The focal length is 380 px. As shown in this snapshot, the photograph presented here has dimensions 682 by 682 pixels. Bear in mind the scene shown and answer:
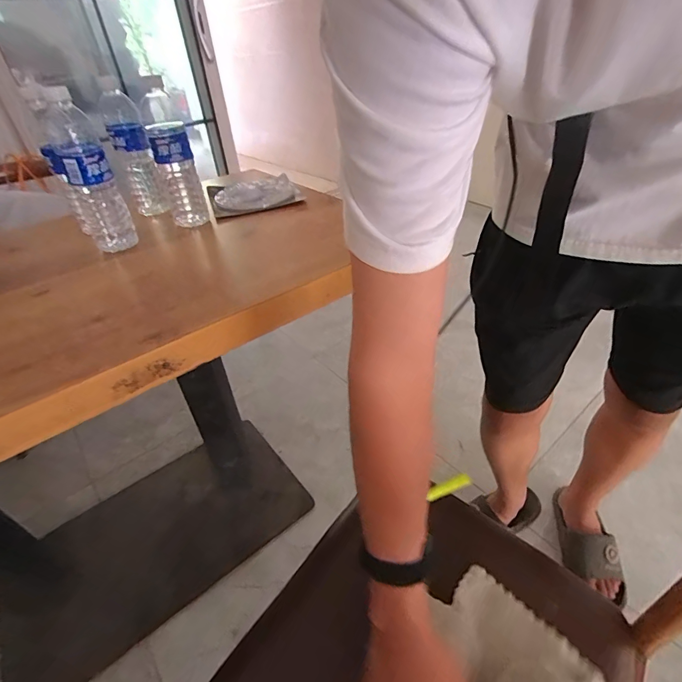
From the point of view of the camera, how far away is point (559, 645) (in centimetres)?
41.0

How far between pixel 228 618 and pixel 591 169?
3.267 feet

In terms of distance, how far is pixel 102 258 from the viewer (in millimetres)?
599

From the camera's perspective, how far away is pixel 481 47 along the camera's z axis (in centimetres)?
18.1

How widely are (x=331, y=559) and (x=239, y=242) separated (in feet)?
1.616

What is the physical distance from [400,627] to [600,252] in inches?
18.28

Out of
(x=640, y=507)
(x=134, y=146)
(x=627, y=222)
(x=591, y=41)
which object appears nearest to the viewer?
(x=591, y=41)

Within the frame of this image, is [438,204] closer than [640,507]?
Yes

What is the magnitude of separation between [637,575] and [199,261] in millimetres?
1150

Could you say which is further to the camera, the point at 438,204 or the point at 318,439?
the point at 318,439

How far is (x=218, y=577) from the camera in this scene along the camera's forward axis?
863 millimetres

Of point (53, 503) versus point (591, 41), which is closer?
point (591, 41)

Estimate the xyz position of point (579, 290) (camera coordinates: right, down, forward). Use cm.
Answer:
(29.4, -6.2, 47.4)

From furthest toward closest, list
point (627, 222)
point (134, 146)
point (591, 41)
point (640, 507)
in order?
point (640, 507)
point (134, 146)
point (627, 222)
point (591, 41)

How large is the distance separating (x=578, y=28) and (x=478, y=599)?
521mm

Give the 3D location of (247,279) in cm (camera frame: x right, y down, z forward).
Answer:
(-12.5, -8.2, 51.5)

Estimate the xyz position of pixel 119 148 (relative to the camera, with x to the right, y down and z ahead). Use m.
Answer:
(-0.380, -0.330, 0.660)

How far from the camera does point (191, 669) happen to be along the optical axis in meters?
0.742

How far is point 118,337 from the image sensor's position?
429 millimetres

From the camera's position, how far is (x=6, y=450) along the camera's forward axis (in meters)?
0.358

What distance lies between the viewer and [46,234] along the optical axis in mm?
693

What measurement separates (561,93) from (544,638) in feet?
1.670

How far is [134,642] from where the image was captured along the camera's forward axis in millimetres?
771
